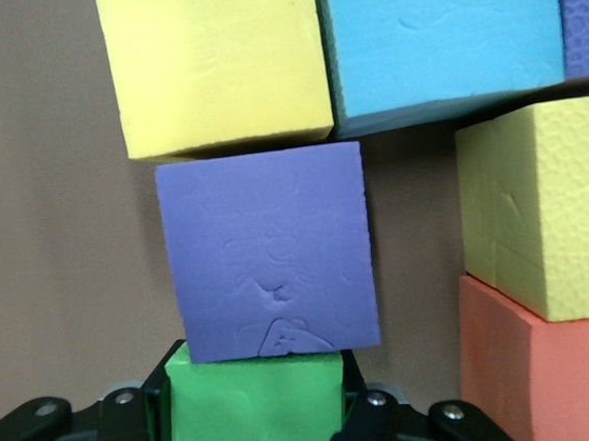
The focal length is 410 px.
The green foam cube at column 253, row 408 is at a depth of 12 cm.
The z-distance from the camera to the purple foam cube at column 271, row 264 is 12 cm.
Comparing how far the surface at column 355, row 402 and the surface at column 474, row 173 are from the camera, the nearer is the surface at column 355, row 402.
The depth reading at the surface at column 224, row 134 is 11 cm.
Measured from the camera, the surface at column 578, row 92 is 12 cm away.
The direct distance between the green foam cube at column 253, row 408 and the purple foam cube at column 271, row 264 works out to 4 cm.
